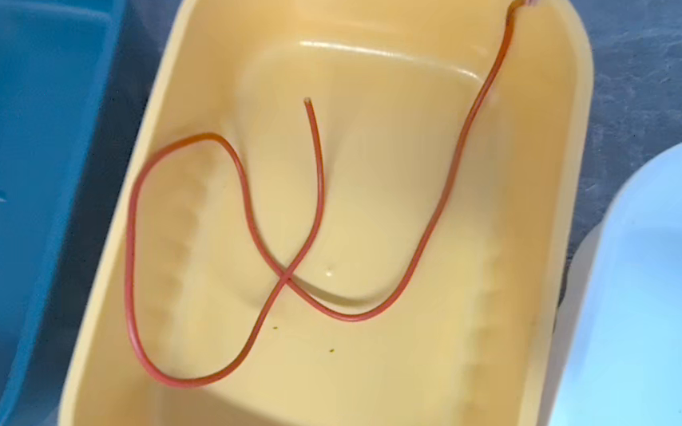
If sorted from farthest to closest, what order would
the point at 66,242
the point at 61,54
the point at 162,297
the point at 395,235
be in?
the point at 61,54, the point at 395,235, the point at 162,297, the point at 66,242

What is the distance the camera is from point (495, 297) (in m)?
0.242

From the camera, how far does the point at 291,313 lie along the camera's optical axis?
10.04 inches

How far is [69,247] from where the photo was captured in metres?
0.208

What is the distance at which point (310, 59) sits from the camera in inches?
11.10

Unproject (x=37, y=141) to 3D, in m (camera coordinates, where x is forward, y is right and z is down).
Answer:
(0.281, -0.169, -0.038)

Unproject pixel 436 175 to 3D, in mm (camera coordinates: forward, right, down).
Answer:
(268, 44, -17)

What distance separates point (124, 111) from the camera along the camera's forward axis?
245 mm

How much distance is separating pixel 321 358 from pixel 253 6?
0.158 meters

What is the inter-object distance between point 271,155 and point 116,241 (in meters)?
0.096

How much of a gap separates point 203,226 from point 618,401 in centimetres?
19.9

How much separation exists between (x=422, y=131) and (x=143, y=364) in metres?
0.167

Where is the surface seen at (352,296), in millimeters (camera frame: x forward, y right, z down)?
(256, 4, 37)

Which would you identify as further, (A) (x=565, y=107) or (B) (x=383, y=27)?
(B) (x=383, y=27)

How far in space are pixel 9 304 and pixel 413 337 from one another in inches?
8.16

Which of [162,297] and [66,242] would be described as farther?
[162,297]

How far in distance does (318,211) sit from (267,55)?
82mm

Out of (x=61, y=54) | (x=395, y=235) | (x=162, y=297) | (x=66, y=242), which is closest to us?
(x=66, y=242)

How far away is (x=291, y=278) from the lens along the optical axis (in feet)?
0.847

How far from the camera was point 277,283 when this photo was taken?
0.830 feet

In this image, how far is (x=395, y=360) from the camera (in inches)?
9.82

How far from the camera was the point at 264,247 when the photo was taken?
0.262 metres
